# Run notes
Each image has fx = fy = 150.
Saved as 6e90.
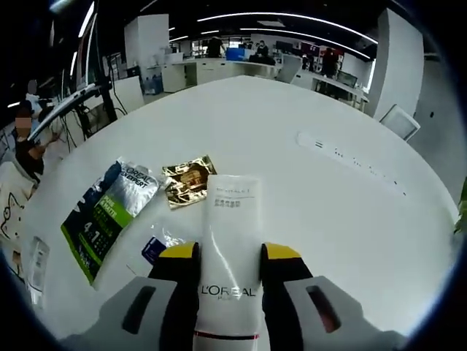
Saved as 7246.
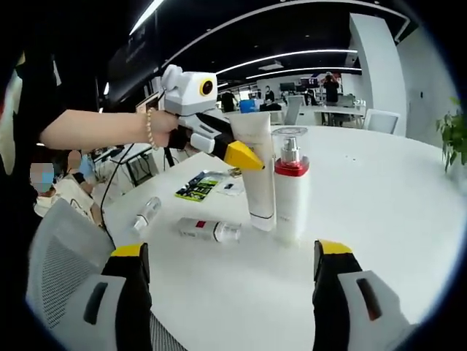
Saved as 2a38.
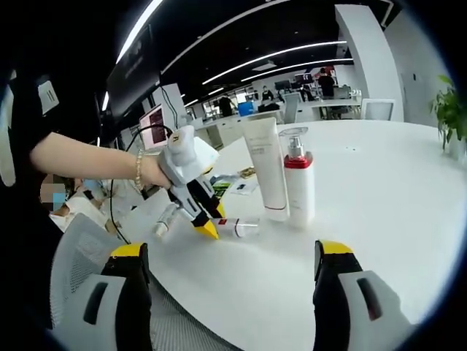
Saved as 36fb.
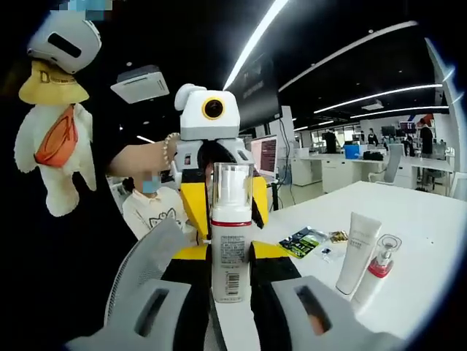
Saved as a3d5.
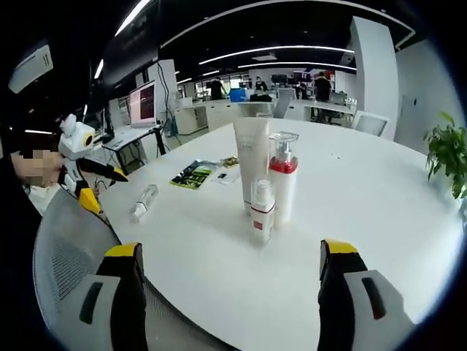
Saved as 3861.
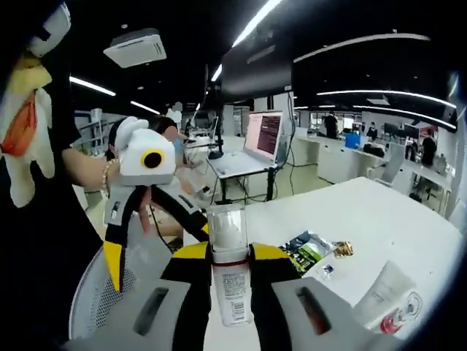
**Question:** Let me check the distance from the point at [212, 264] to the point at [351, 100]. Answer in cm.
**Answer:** 607.0 centimetres.

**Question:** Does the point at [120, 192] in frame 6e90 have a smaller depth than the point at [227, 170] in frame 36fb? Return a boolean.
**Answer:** False

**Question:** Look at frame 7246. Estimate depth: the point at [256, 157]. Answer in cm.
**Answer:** 19.3 centimetres.

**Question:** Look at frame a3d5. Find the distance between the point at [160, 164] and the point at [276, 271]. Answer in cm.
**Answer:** 57.1 centimetres.

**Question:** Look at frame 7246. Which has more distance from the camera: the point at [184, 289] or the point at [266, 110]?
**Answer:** The point at [266, 110].

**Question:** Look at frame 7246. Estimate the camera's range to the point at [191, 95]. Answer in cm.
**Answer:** 18.7 centimetres.

